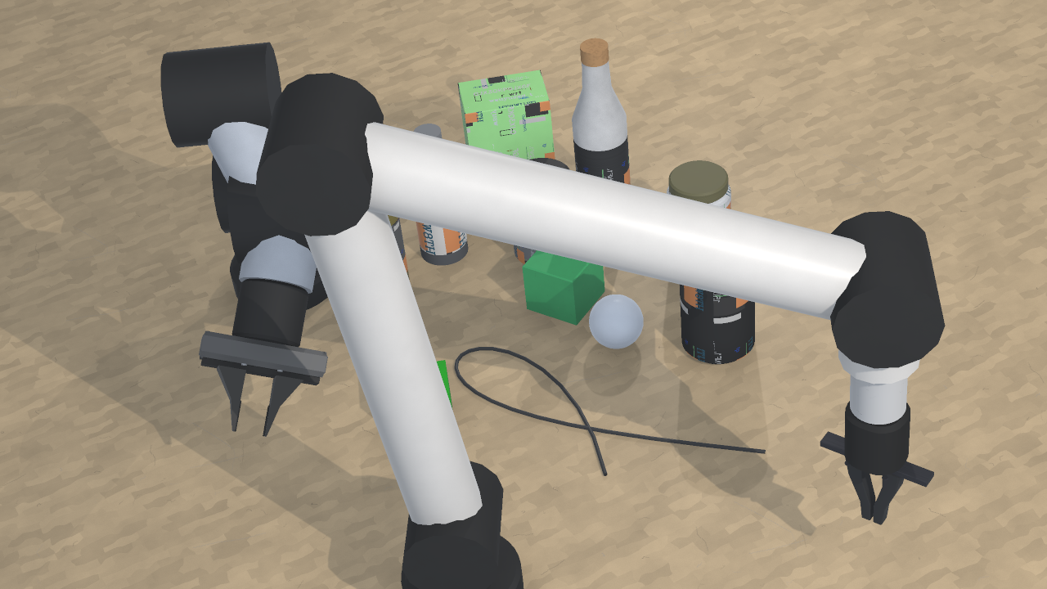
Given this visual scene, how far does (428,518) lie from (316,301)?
1.624 ft

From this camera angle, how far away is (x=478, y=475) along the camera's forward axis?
155.3 cm

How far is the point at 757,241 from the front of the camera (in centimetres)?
131.2

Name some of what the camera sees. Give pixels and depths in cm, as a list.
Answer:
- bottle (599, 119): 190.3 cm
- ball (616, 321): 181.0 cm

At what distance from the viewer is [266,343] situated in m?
1.65

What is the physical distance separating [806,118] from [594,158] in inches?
13.41

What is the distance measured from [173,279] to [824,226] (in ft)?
2.42

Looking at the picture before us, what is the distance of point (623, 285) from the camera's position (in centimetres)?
192.5

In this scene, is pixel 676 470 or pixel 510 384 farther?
pixel 510 384

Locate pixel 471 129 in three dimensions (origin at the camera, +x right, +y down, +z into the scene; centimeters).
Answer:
(-5.6, -17.9, 191.7)

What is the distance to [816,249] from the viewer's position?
4.333 ft

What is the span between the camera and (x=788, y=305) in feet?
4.37

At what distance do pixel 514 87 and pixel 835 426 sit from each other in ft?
1.70

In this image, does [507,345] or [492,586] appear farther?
[507,345]

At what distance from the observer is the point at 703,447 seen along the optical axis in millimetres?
1728

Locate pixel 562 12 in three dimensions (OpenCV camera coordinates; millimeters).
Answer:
(52, -379, 2369)

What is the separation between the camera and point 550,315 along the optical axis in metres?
1.89

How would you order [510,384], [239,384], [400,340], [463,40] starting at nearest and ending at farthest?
[400,340]
[239,384]
[510,384]
[463,40]
